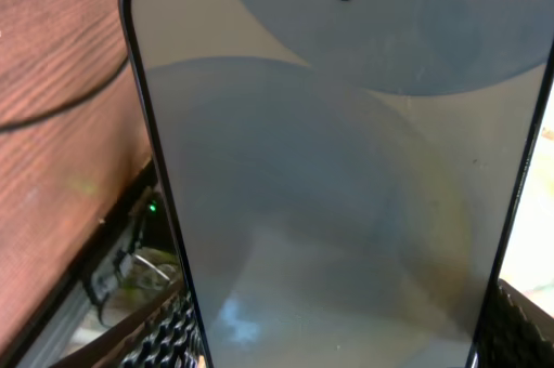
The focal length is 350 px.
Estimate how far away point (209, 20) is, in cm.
6.2
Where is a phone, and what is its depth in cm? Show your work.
Pixel: (345, 92)
Opposite edges: (158, 173), (525, 173)
Apparent span = 525 - 158 = 367 px
Actual span ≈ 7.6 cm
Distance from the camera = focal length · actual span / apparent span = 350 · 7.6 / 367 = 7.2 cm
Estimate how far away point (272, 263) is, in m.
0.084
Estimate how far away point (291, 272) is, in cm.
8.5
